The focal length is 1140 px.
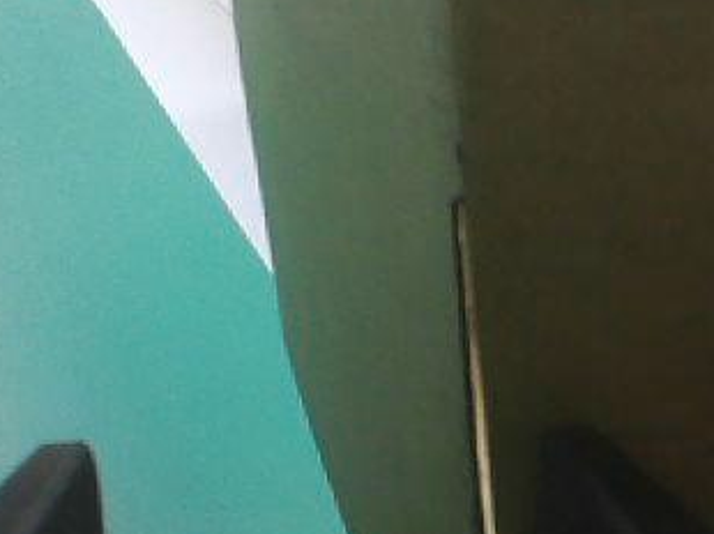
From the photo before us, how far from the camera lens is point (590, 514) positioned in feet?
0.329

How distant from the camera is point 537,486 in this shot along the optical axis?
0.386 feet

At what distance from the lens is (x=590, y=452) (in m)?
0.109

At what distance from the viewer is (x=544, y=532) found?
0.115 m

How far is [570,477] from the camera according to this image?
0.349 feet

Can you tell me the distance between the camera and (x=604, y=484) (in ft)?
0.334
